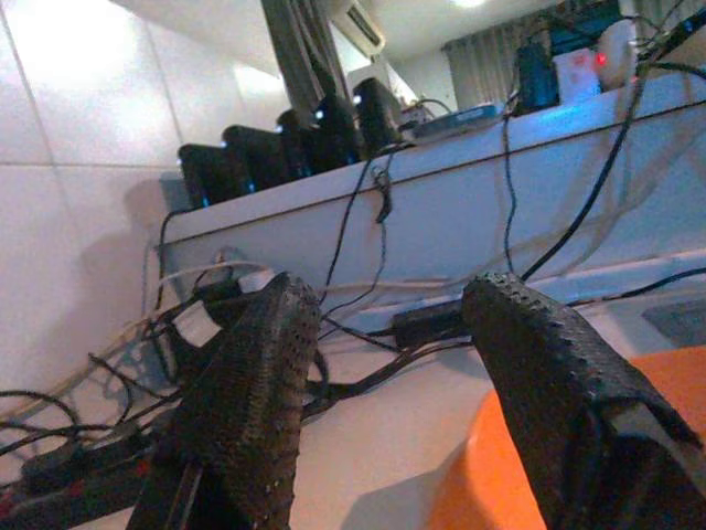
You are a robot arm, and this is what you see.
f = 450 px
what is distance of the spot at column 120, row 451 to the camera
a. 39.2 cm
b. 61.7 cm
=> a. 39.2 cm
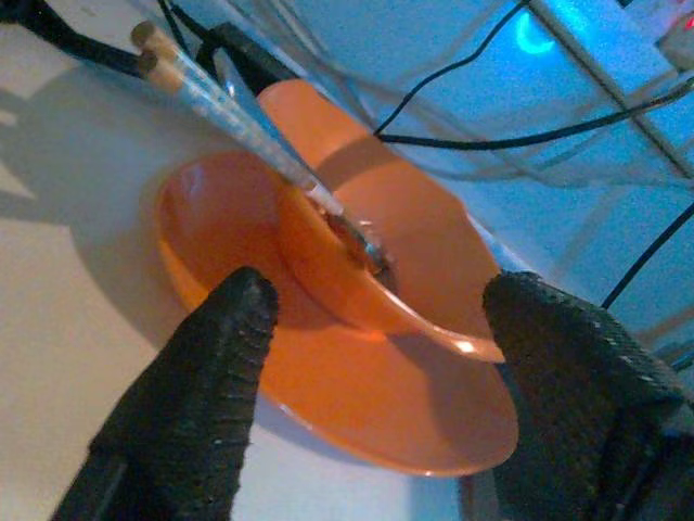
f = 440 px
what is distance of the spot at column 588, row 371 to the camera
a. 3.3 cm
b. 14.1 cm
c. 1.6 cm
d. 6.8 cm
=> d. 6.8 cm
